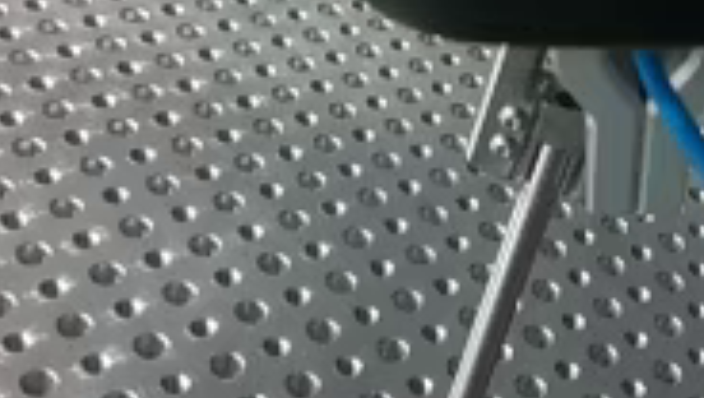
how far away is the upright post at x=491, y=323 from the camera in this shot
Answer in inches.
10 in.

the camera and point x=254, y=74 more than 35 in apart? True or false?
False.

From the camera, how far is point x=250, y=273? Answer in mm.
341 mm.

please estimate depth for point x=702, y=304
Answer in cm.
36 cm.

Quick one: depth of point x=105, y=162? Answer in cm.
37 cm.

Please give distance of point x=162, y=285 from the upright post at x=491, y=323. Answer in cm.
11 cm.

